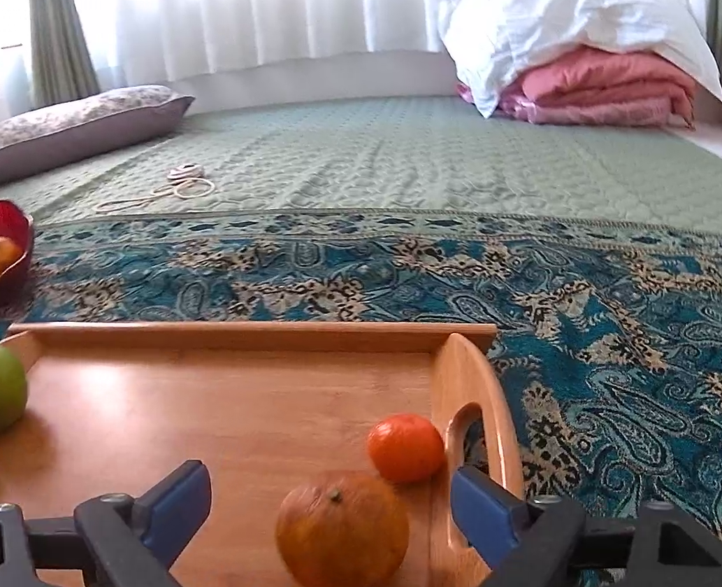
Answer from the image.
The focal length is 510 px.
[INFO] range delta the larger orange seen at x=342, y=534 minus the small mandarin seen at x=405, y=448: -2.4 in
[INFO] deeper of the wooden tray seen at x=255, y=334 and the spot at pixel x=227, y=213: the spot at pixel x=227, y=213
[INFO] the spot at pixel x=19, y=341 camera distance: 13.8 in
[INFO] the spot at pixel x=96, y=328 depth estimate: 14.1 in
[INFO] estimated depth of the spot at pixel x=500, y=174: 29.6 in
